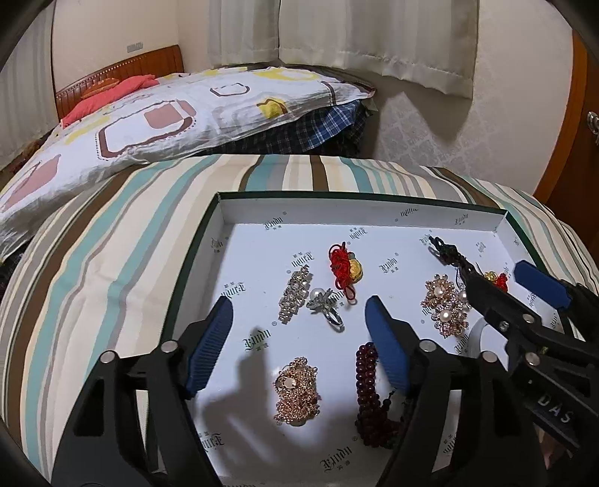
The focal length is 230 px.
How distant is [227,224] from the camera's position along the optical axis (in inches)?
8.23

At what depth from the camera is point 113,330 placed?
127 millimetres

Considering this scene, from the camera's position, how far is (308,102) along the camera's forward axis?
1.976ft

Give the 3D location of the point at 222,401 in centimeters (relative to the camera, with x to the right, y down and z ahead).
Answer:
(-4.6, 9.4, 10.7)

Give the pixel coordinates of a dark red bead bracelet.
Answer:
(369,390)

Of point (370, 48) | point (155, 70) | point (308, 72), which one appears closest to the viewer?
point (370, 48)

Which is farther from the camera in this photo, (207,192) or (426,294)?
(207,192)

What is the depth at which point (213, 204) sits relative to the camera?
0.184 meters

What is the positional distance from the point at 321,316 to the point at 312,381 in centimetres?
4.7

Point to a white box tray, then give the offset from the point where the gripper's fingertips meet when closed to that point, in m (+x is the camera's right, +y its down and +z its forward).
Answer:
[374,217], offset (0.071, -0.057, 0.078)

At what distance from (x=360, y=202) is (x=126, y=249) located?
0.232 meters

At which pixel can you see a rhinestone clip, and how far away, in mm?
(296, 296), 161 mm

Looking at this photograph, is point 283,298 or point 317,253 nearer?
point 283,298

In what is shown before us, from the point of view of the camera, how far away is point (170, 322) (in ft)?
0.362

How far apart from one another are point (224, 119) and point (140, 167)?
0.241m

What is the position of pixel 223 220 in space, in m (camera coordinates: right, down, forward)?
(-0.071, -0.020, 0.206)

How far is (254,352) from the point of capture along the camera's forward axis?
0.431 ft

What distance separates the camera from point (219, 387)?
0.372ft

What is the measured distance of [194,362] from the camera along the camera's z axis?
0.066 metres

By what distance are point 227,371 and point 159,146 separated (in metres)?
0.463

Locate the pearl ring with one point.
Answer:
(324, 305)
